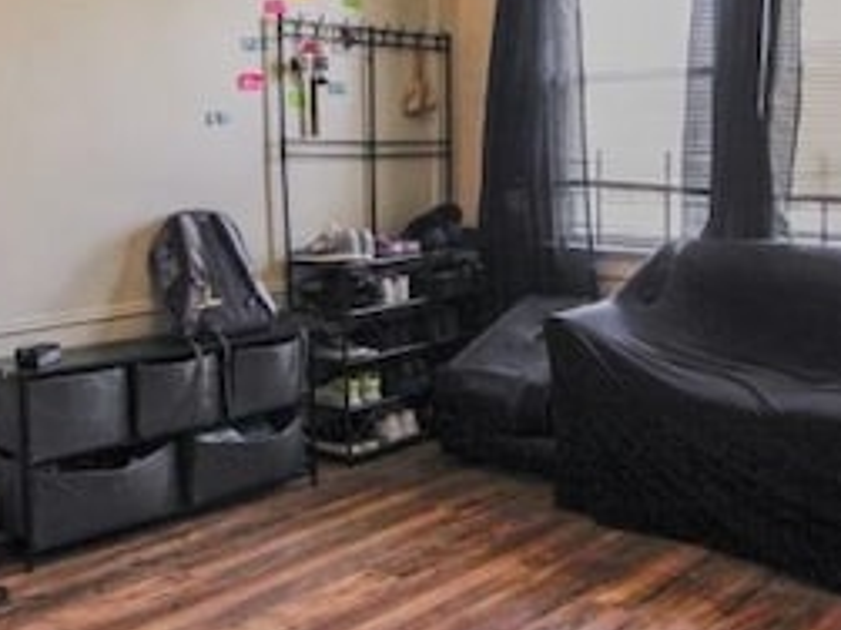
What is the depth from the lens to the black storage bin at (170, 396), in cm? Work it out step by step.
Edge pixels: (132, 396), (220, 396)
Physical size parallel to the image plane ≈ 27.9 cm
Size in pixels = 220 - 132 = 88 px
Focal length ≈ 1100 px
Depth = focal length * physical size / size in pixels = 1100 * 27.9 / 88 = 348.8 cm
